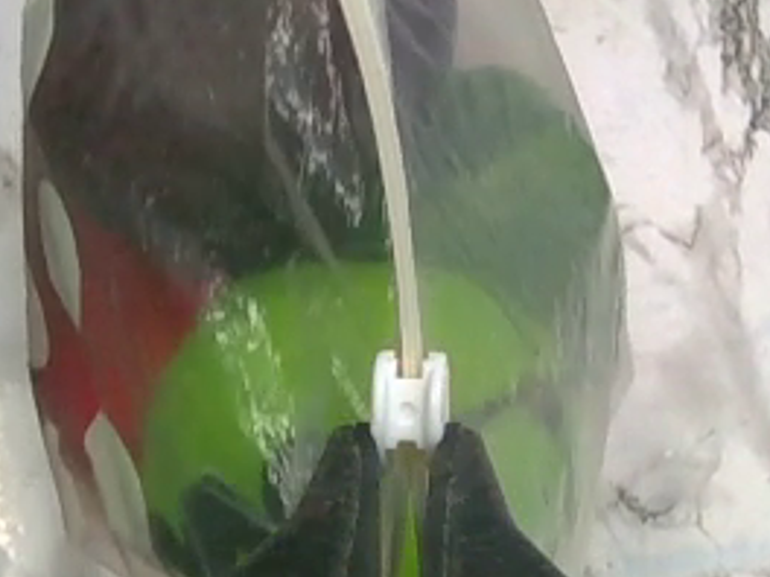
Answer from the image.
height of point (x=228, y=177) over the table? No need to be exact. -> ~0.20 metres
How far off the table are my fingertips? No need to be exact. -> ~0.21 metres
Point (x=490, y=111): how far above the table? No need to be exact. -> ~0.20 metres
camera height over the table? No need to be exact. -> ~0.36 metres
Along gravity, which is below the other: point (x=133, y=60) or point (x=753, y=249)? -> point (x=753, y=249)
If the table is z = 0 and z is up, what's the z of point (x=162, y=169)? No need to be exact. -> ~0.19 metres
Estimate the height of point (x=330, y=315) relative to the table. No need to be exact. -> ~0.20 metres
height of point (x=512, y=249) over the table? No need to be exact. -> ~0.19 metres
